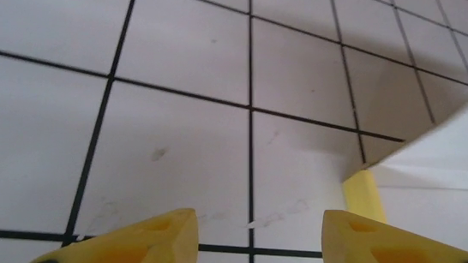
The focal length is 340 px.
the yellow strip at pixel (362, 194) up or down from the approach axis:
Down
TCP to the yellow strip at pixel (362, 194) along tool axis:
11 cm
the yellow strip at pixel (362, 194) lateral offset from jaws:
Right by 7 cm
